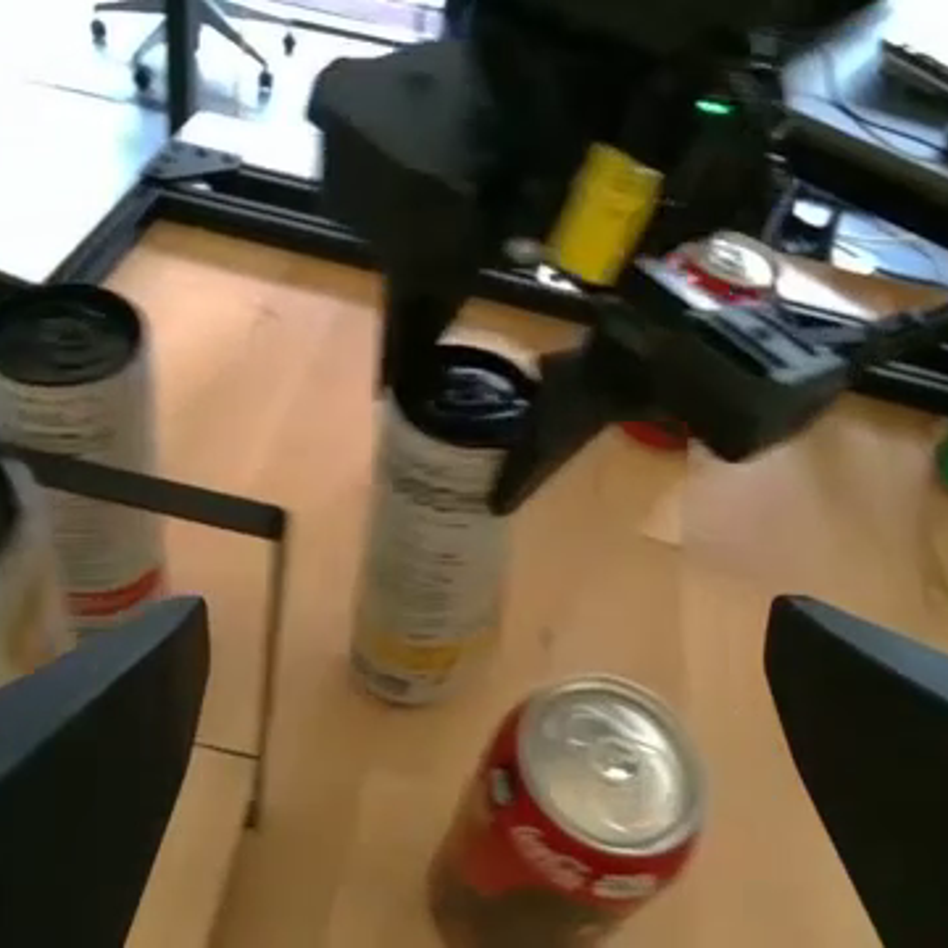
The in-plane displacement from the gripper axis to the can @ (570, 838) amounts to 0.035 meters to the right and 0.111 meters down.
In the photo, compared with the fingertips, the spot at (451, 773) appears lower.
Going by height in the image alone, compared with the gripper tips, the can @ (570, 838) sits lower.
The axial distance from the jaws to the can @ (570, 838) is 0.085 meters.
